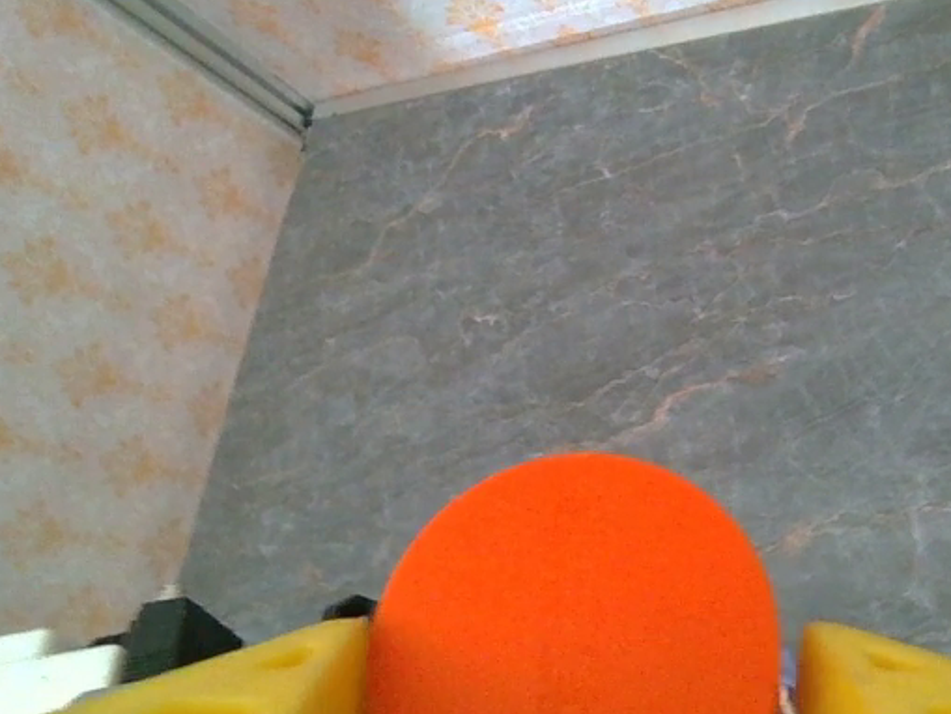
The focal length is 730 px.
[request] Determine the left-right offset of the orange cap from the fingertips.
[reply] The lateral shift required before the jaws line up with the orange cap is 0.2 centimeters to the left.
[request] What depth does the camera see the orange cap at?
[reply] The orange cap is at a depth of 8.2 centimeters.
